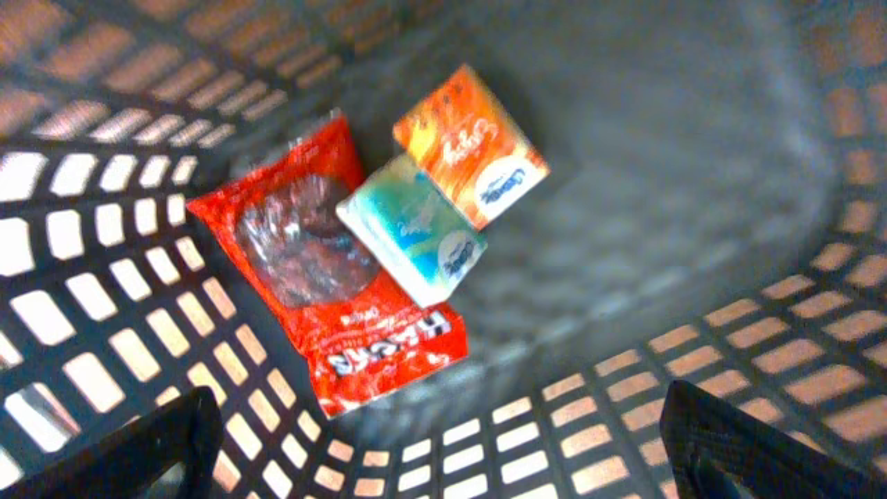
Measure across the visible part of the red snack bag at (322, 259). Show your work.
Actual size: about 15.1 cm
Edges: (268, 167), (397, 387)
Size in pixels = sqrt((397 - 268)^2 + (387 - 167)^2) = 255 px
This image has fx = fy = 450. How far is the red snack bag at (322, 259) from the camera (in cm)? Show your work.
Distance = focal length * actual size / size in pixels = 450 * 15.1 / 255 = 26.6 cm
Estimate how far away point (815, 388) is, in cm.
19.9
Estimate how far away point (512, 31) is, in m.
0.247
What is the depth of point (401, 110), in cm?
25.9
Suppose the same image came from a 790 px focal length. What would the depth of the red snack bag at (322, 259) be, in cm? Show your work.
Distance = focal length * actual size / size in pixels = 790 * 15.1 / 255 = 46.8 cm
